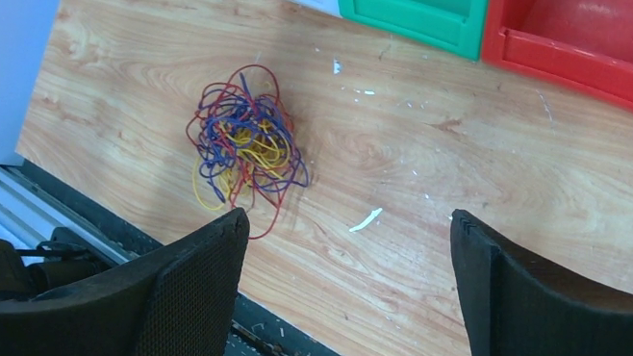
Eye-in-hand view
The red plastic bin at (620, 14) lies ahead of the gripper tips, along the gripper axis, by 0.173 m.
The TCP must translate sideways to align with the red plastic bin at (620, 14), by 0.175 m right.
